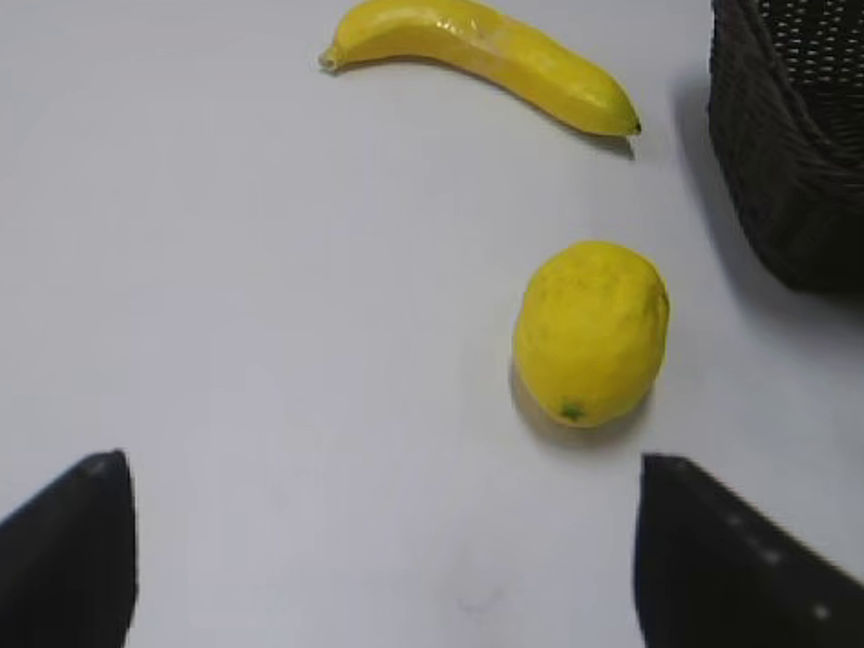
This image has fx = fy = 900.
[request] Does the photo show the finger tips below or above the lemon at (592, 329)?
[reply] below
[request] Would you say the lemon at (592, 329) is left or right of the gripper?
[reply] right
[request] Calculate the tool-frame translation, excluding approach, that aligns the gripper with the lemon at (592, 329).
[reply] right: 8.9 cm, down: 7.8 cm
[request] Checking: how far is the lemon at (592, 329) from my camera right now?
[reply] roughly 36.5 cm
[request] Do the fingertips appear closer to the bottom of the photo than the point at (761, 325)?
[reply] yes
